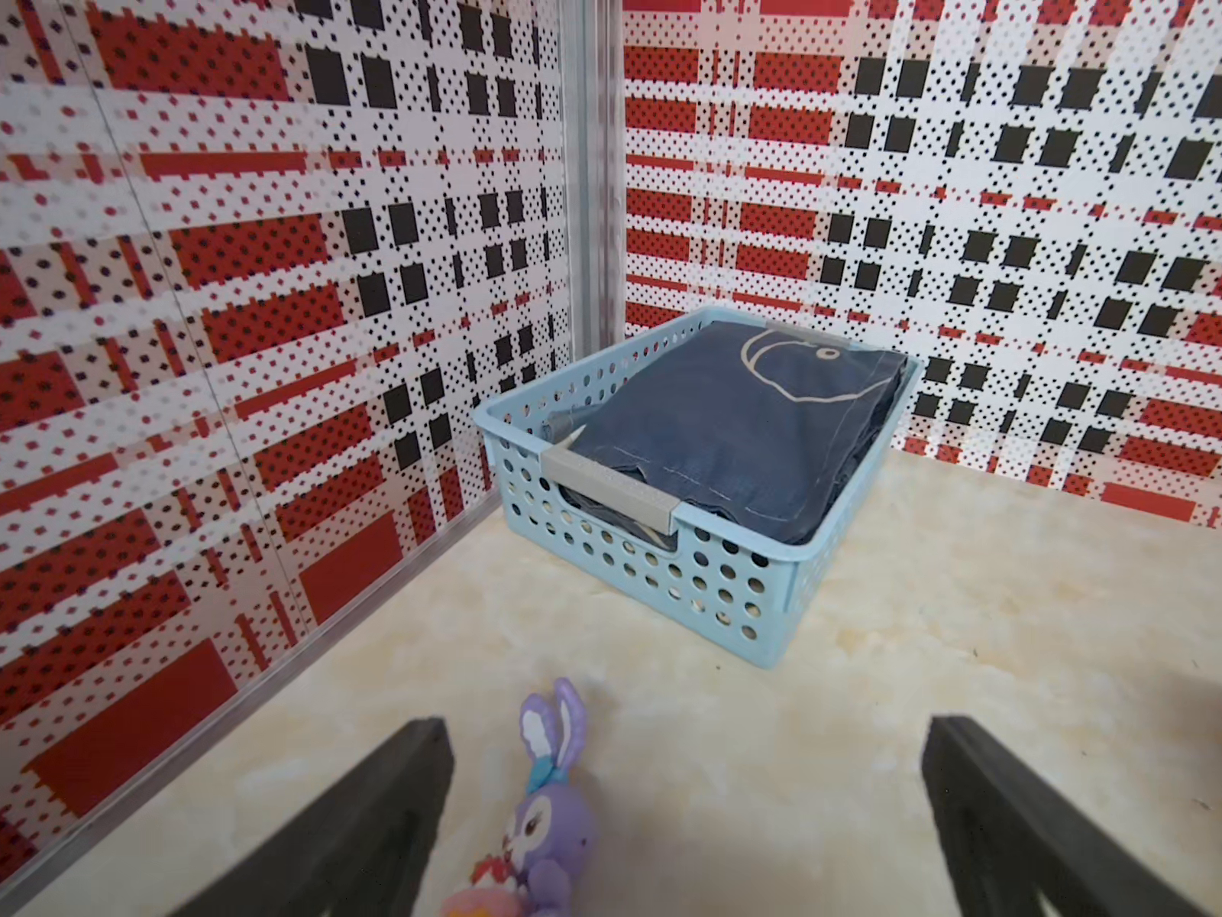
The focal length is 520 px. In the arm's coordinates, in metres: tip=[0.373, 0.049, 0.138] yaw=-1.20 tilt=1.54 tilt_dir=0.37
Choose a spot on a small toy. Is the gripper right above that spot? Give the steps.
Small toy: at (522, 883)
Where the gripper would land: below the image
Error right in the image: about -0.044 m
Error up in the image: about 0.020 m
Image right, in the arm's axes = (cos(yaw), sin(yaw)) = (cos(-1.20), sin(-1.20)) = (0.362, -0.932)
Image up, in the arm's axes = (-sin(yaw), cos(yaw)) = (0.932, 0.362)
Move = error right * image right + error up * image up = -0.044 * (0.362, -0.932) + 0.020 * (0.932, 0.362) = (0.003, 0.048) m
Goal = tip + move = (0.373, 0.049) + (0.003, 0.048) = (0.376, 0.097) m
Distance to move = sqrt(0.003^2 + 0.048^2) = 0.048 m
Lined up (within 0.02 m)? 0.048 >= 0.02, so no
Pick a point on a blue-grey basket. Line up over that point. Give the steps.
Blue-grey basket: at (735, 584)
Where the gripper would land: below the image
Error right in the image: about 0.031 m
Error up in the image: about 0.125 m
Image right, in the arm's axes = (cos(yaw), sin(yaw)) = (cos(-1.20), sin(-1.20)) = (0.362, -0.932)
Image up, in the arm's axes = (-sin(yaw), cos(yaw)) = (0.932, 0.362)
Move = error right * image right + error up * image up = 0.031 * (0.362, -0.932) + 0.125 * (0.932, 0.362) = (0.128, 0.016) m
Goal = tip + move = (0.373, 0.049) + (0.128, 0.016) = (0.501, 0.065) m
Distance to move = sqrt(0.128^2 + 0.016^2) = 0.129 m
Lined up before the move (within 0.02 m)? 0.129 >= 0.02, so no
